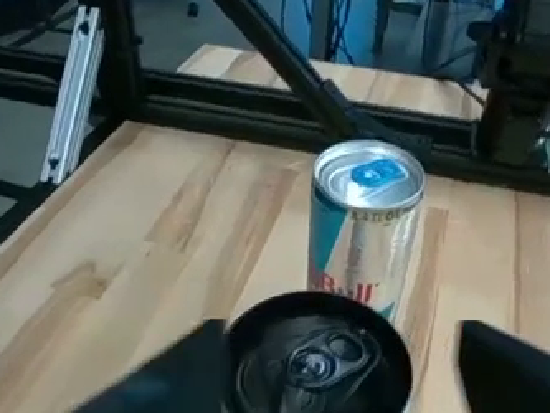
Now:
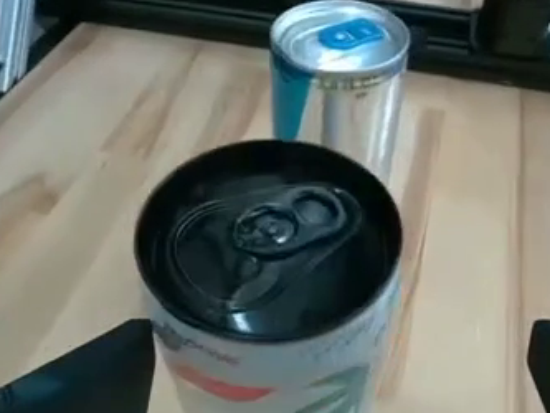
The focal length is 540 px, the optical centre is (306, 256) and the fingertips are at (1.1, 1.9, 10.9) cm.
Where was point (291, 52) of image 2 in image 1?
[329, 186]
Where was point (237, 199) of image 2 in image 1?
[287, 338]
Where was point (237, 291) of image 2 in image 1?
out of view
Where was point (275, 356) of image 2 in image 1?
out of view
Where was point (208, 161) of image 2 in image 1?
[267, 307]
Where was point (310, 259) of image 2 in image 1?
[345, 391]
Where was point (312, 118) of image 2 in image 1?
[344, 241]
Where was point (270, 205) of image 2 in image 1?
[313, 346]
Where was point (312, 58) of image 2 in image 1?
[347, 194]
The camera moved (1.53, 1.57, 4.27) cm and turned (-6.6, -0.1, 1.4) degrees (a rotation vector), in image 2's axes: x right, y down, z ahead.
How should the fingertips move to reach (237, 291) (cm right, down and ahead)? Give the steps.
Same point in image 1: out of view, so can't triangulate
Depth by eye ≈ 10.2 cm
Right of the camera = (x - centre x) · depth / focal length = (237 - 306) · 10.2 / 540 = -1.3 cm
Down from the camera = (y - centre y) · depth / focal length = (291 - 256) · 10.2 / 540 = 0.7 cm
Offset = (right, down, depth) - fingertips = (-1.3, 0.7, 10.2) - (1.1, 1.9, 10.9) = (-2.4, -1.2, -0.7) cm
Would closing now pinch that exact spot? maybe
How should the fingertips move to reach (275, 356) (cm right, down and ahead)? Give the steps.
Same point in image 1: out of view, so can't triangulate
Depth by eye ≈ 9.8 cm
Right of the camera = (x - centre x) · depth / focal length = (275 - 306) · 9.8 / 540 = -0.6 cm
Down from the camera = (y - centre y) · depth / focal length = (356 - 256) · 9.8 / 540 = 1.8 cm
Offset = (right, down, depth) - fingertips = (-0.6, 1.8, 9.8) - (1.1, 1.9, 10.9) = (-1.7, -0.1, -1.1) cm
Would closing now pinch that exact spot? yes
